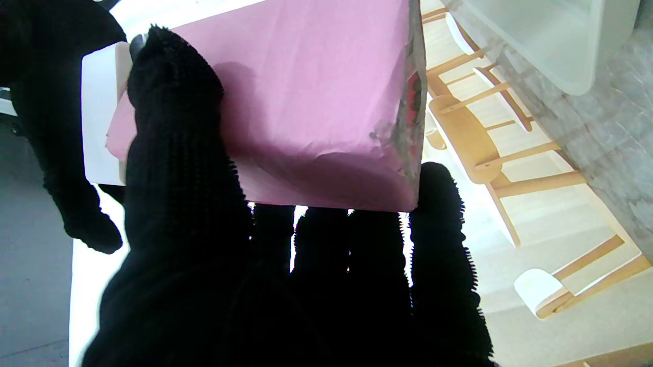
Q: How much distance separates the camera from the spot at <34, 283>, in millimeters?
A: 1873 millimeters
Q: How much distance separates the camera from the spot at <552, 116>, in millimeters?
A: 364 millimeters
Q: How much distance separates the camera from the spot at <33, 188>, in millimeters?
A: 2091 millimeters
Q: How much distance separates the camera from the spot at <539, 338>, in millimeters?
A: 310 millimeters
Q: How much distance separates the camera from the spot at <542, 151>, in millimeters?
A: 398 millimeters
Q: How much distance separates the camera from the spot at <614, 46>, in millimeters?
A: 177 millimeters
